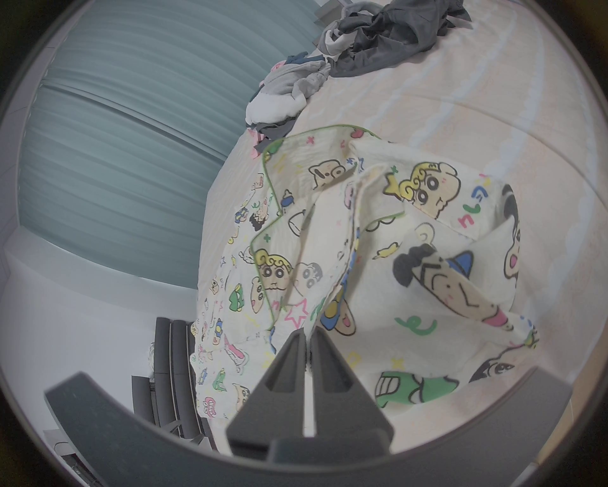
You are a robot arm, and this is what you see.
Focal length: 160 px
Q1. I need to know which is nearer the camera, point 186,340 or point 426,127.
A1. point 426,127

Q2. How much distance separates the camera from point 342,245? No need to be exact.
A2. approx. 15 cm

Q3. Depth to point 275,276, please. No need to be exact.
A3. approx. 16 cm

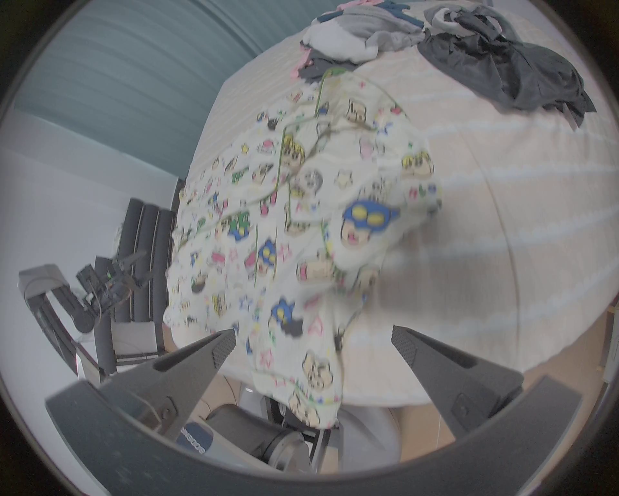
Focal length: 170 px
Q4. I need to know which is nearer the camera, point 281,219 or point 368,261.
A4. point 368,261

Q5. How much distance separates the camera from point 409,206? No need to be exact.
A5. approx. 14 cm

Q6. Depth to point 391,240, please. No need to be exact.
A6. approx. 14 cm

